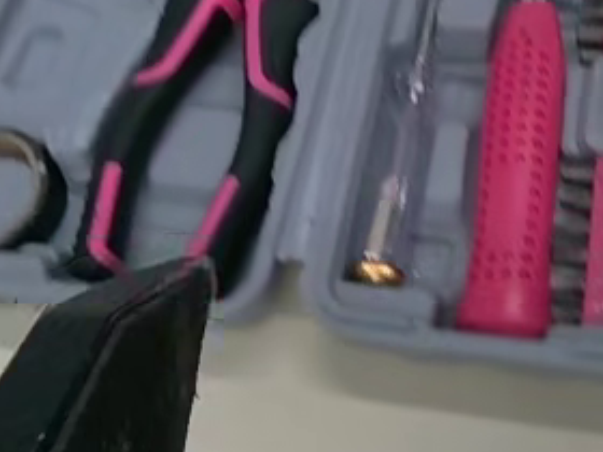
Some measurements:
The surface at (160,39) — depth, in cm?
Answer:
26
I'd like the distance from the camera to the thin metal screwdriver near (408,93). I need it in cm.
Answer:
24
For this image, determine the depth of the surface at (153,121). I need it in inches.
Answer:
10
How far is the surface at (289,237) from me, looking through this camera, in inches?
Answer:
9
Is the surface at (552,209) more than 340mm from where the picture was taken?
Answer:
no
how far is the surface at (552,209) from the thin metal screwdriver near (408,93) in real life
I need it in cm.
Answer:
5
